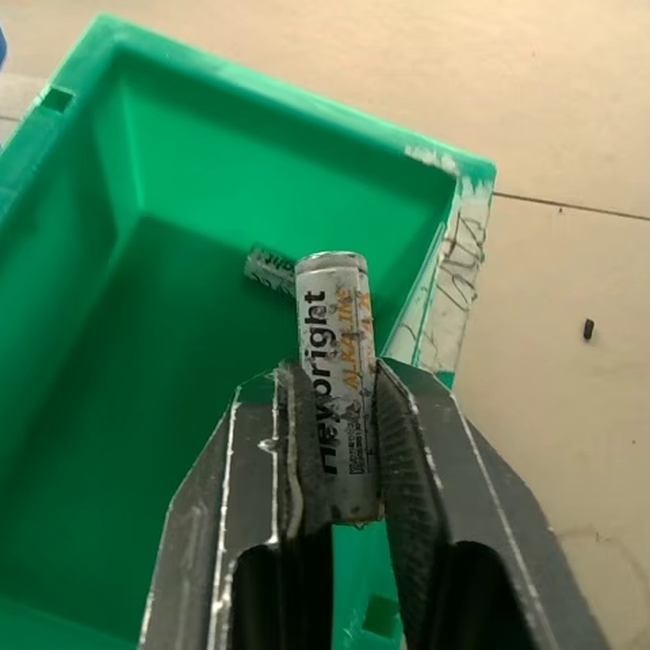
In the depth comparison of the green bin and the silver-grey battery at <333, 301>, the closer one is the silver-grey battery.
